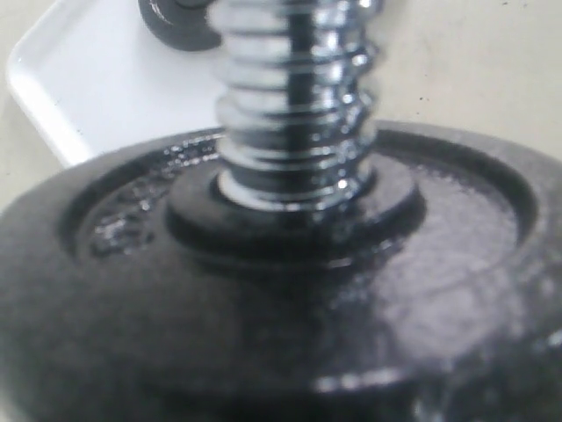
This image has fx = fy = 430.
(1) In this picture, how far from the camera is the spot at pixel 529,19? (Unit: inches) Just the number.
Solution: 9.9
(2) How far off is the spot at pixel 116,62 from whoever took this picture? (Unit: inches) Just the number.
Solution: 13.1
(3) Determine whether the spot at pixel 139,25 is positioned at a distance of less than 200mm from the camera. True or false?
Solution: false
